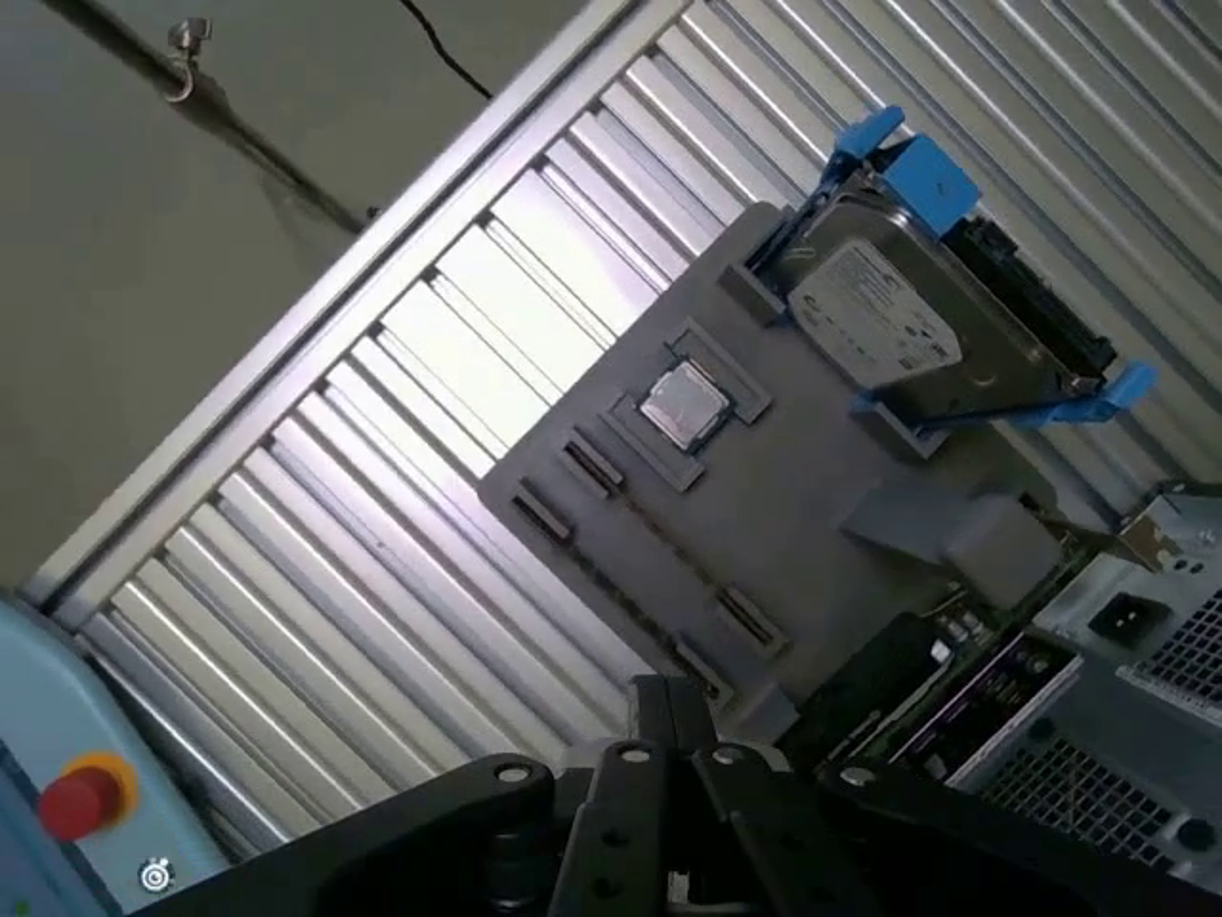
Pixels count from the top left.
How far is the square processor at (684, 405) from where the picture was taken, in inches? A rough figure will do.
14 inches
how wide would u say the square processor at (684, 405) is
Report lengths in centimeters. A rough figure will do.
3 centimeters
